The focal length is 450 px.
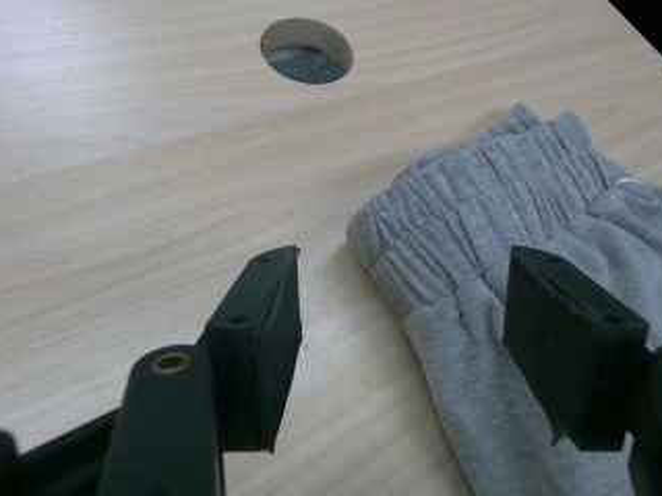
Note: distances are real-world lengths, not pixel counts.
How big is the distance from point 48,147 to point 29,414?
0.344ft

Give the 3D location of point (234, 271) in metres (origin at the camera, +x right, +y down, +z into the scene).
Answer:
(-0.038, 0.009, 0.183)

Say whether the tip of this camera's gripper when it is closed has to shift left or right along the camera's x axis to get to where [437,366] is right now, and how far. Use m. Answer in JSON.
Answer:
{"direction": "right", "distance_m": 0.021}

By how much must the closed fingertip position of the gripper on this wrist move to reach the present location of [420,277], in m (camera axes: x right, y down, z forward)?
(0.016, 0.004, 0.060)

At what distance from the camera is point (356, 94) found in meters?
0.24

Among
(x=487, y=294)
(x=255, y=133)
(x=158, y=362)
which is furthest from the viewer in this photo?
(x=255, y=133)

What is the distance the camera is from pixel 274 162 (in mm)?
208

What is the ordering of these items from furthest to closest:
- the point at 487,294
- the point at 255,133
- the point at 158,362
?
the point at 255,133 > the point at 487,294 > the point at 158,362

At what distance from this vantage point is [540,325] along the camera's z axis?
8.4 centimetres

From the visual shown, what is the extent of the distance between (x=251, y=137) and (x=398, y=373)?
4.90 inches

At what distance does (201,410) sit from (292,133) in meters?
0.18

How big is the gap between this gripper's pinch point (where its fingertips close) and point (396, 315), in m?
0.08

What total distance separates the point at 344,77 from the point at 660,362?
21.1 cm

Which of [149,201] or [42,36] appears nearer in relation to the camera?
[149,201]

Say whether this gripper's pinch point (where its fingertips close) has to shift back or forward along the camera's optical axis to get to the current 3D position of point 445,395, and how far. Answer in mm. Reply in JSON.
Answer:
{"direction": "forward", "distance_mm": 49}

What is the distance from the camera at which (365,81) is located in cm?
24.1

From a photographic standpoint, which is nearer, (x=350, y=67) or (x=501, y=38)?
(x=350, y=67)

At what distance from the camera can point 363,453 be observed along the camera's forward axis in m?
0.16

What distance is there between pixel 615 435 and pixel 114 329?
157mm

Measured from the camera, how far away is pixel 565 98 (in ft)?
0.87

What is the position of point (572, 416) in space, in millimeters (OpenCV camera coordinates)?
(41, 29, 73)

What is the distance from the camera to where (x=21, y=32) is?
0.22 meters

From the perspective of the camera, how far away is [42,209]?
0.594ft

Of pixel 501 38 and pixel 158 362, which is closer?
pixel 158 362

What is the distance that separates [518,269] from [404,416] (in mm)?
98

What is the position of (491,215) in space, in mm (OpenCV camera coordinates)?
(67, -13, 182)

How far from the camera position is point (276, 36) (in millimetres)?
254
